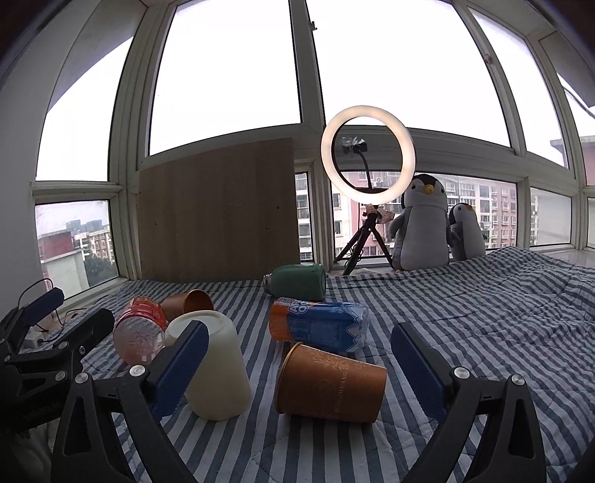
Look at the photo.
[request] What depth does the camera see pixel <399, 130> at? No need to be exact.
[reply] Looks like 16 inches.
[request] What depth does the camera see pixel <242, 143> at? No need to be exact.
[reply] Looks like 24 inches.
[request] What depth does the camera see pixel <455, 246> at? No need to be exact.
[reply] Looks like 23 inches.
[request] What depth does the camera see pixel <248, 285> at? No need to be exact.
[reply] Looks like 22 inches.
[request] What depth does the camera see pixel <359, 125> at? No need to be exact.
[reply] Looks like 23 inches.
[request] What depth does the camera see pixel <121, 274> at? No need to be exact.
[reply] Looks like 28 inches.
